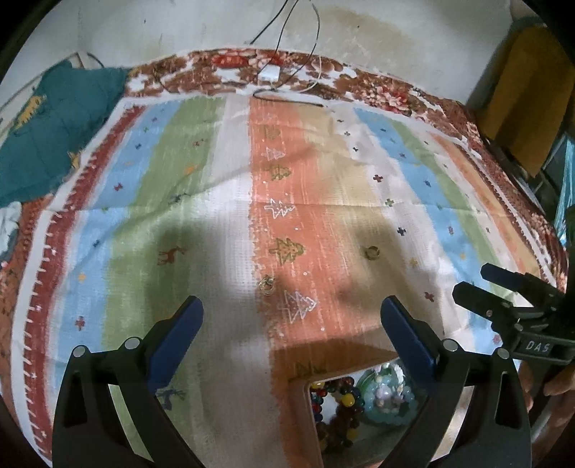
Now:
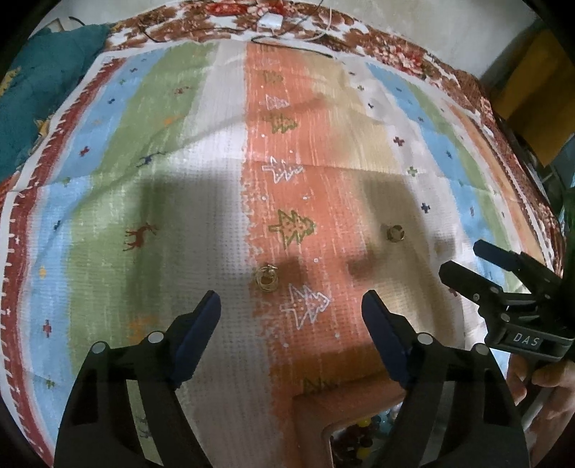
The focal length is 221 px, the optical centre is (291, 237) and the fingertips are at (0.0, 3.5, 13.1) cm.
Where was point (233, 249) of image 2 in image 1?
[243, 265]
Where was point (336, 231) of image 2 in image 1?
[321, 252]
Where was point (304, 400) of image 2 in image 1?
[298, 383]
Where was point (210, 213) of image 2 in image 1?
[225, 240]
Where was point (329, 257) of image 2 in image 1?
[315, 271]
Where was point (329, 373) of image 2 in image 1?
[318, 359]
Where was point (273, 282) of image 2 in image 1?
[272, 289]
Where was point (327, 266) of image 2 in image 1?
[314, 278]
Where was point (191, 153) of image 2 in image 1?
[210, 196]
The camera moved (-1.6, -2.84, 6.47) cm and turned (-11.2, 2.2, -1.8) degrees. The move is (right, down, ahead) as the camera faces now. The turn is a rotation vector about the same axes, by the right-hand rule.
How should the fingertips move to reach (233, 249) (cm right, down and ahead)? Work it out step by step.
Same point in image 1: (243, 265)
Lens distortion: small
With the camera's turn undone = (243, 265) rotated by (11.2, -2.2, 1.8) degrees = (234, 220)
Parallax in y = 220 - 249 = -29 px
Pixels from centre = 220 - 237 = -17 px
Depth = (focal length × move down - pixels from centre × move ahead) / parallax = (221 × (-2.84) - (-17) × 6.47) / (-29) = (-627.64 - (-109.99)) / (-29) = -517.65 / (-29) = 17.8 cm
Right of the camera = (x - centre x) × depth / focal length = (233 - 291) × 17.8 / 221 = -4.7 cm
Down from the camera = (y - centre y) × depth / focal length = (249 - 237) × 17.8 / 221 = 1.0 cm
Offset = (right, down, depth) - fingertips = (-4.7, 1.0, 17.8) - (0.0, 3.5, 13.1) = (-4.7, -2.5, 4.7) cm
Between the fingers? no
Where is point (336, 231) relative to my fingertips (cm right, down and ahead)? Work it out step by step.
Same point in image 1: (321, 252)
Lens distortion: small
With the camera's turn undone = (321, 252) rotated by (11.2, -2.2, 1.8) degrees = (313, 209)
Parallax in x = 313 - 336 = -23 px
Pixels from centre = 313 - 291 = 22 px
Depth = (focal length × move right - pixels from centre × move ahead) / parallax = (221 × (-1.6) - 22 × 6.47) / (-23) = (-353.6 - 142.34) / (-23) = -495.94 / (-23) = 21.6 cm
Right of the camera = (x - centre x) × depth / focal length = (336 - 291) × 21.6 / 221 = 4.4 cm
Down from the camera = (y - centre y) × depth / focal length = (231 - 237) × 21.6 / 221 = -0.6 cm
Offset = (right, down, depth) - fingertips = (4.4, -0.6, 21.6) - (0.0, 3.5, 13.1) = (4.4, -4.1, 8.5) cm
Between the fingers? no
